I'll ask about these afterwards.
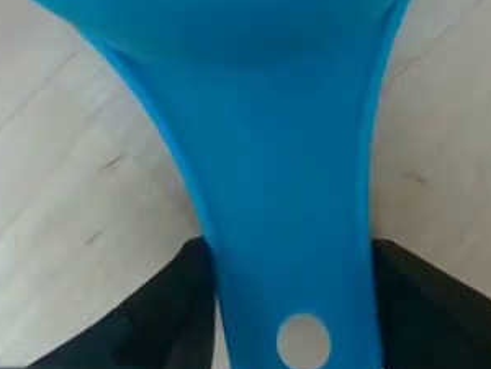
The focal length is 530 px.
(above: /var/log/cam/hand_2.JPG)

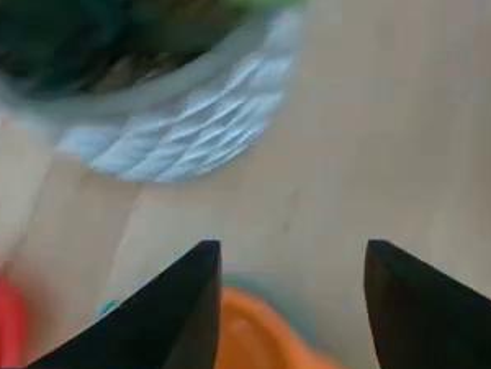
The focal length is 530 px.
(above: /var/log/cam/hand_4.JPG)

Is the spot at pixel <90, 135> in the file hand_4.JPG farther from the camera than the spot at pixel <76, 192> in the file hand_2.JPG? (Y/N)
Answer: Y
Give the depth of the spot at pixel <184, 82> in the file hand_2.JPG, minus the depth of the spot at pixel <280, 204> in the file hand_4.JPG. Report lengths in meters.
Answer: -0.181 meters
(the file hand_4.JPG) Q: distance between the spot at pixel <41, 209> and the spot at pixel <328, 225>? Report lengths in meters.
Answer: approx. 0.145 meters
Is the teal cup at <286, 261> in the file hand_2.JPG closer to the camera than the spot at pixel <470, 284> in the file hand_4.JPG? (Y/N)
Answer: Y
